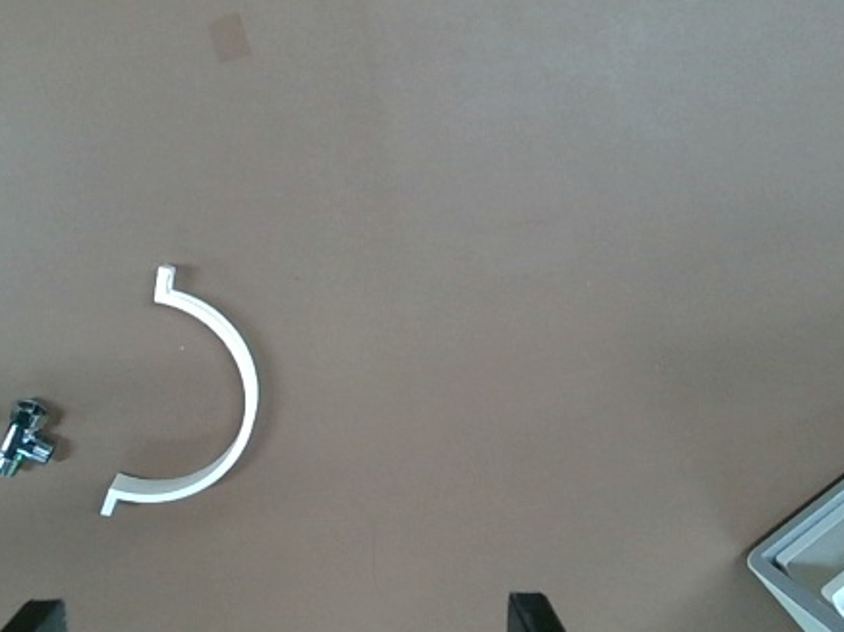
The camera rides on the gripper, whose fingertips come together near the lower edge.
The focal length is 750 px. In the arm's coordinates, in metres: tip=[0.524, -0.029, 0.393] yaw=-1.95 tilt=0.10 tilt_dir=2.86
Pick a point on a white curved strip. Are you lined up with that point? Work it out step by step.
White curved strip: at (128, 488)
Where the gripper would land: (319, 314)
Error right in the picture ≈ -0.147 m
Error up in the picture ≈ -0.128 m
Picture right, in the arm's axes = (cos(yaw), sin(yaw)) = (cos(-1.95), sin(-1.95)) = (-0.370, -0.929)
Picture up, in the arm's axes = (-sin(yaw), cos(yaw)) = (0.929, -0.370)
Move = error right × picture right + error up × picture up = -0.147 × (-0.370, -0.929) + (-0.128) × (0.929, -0.370) = (-0.065, 0.184) m
New position = tip + move = (0.524, -0.029) + (-0.065, 0.184) = (0.459, 0.155) m
Distance to move = √((-0.065)² + 0.184²) = 0.195 m
Lined up (within 0.02 m)? 0.195 ≥ 0.02, so no
